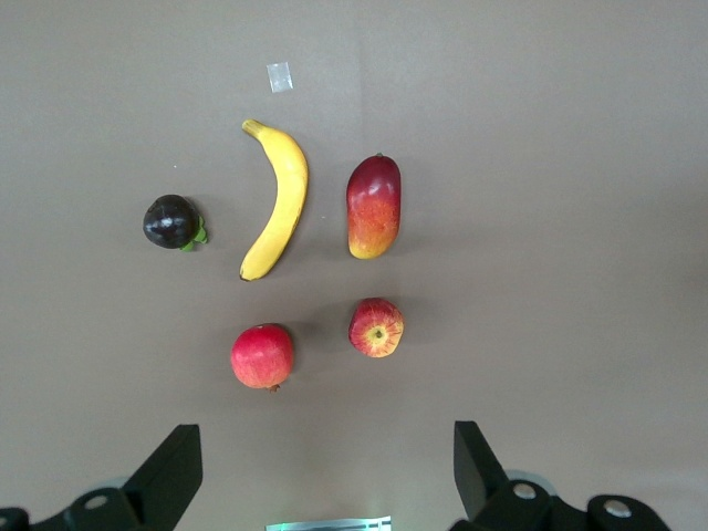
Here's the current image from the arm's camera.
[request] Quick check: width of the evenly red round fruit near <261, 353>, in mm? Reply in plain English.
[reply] For the evenly red round fruit near <261, 353>, the width is 74 millimeters.
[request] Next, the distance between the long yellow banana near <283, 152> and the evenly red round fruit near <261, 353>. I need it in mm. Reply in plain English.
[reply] Going straight from the long yellow banana near <283, 152> to the evenly red round fruit near <261, 353> covers 238 millimeters.
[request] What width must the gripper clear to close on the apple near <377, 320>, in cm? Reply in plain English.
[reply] The apple near <377, 320> has a width of 6.4 centimeters.
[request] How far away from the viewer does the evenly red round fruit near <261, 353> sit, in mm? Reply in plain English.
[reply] The camera sees the evenly red round fruit near <261, 353> at a depth of 515 millimeters.
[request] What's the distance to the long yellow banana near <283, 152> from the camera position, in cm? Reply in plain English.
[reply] From where the picture was taken, the long yellow banana near <283, 152> is about 48.6 centimeters away.
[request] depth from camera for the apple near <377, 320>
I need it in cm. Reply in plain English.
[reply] The z-distance from the camera to the apple near <377, 320> is 51.5 centimeters.
